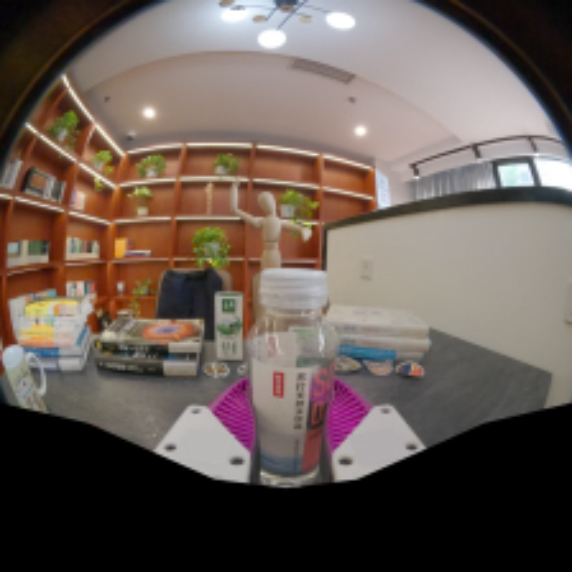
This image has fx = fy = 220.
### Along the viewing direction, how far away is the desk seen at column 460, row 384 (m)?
0.28

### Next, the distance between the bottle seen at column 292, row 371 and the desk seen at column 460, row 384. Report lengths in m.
0.39

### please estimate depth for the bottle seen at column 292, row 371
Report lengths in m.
0.10

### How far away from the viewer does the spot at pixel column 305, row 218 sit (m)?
2.36

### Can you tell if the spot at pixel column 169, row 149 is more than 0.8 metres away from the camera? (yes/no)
Yes

